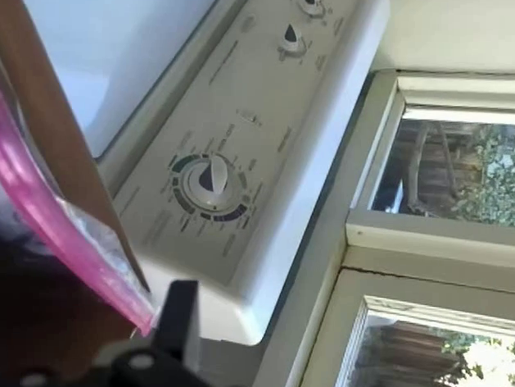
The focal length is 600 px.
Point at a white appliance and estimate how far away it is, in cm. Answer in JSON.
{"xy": [222, 185], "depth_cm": 67.3}
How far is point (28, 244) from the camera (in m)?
0.303
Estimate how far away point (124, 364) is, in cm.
11.3
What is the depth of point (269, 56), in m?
0.818
